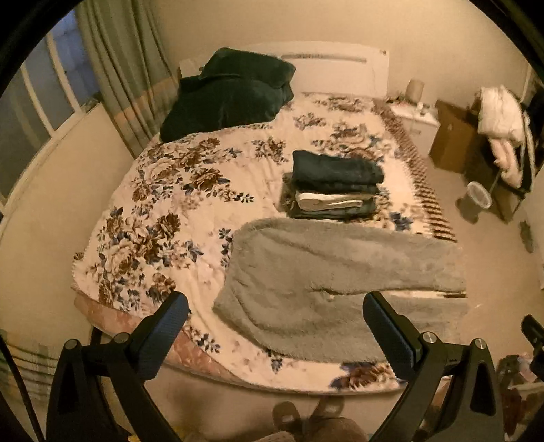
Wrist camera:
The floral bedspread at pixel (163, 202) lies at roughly 0.9 metres from the camera.
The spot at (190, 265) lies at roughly 0.7 metres from the camera.
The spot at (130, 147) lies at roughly 1.3 metres from the camera.
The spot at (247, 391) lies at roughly 0.8 metres from the camera.
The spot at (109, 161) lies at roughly 1.2 metres from the camera.
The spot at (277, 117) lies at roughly 1.3 metres from the camera.
